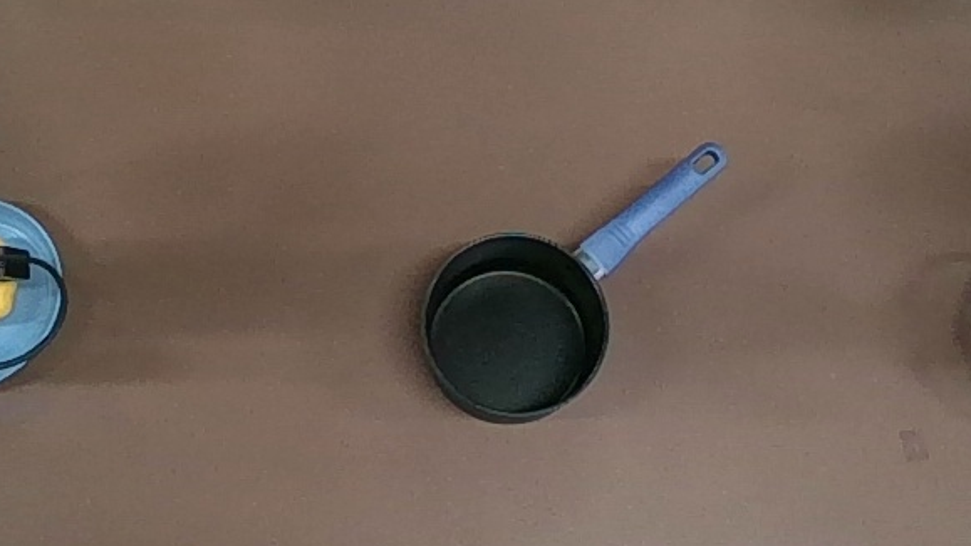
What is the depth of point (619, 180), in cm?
112.9
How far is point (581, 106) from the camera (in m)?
1.155
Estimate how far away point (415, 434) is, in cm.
104.4
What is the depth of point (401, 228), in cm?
111.2
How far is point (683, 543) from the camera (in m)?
1.013
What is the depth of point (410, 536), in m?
1.012
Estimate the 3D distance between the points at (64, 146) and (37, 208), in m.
0.071
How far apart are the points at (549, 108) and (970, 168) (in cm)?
43.9
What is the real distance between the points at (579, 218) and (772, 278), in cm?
20.0
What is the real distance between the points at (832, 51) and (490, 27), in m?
0.367
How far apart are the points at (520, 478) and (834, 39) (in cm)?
58.6
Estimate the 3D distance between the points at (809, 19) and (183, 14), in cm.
68.0
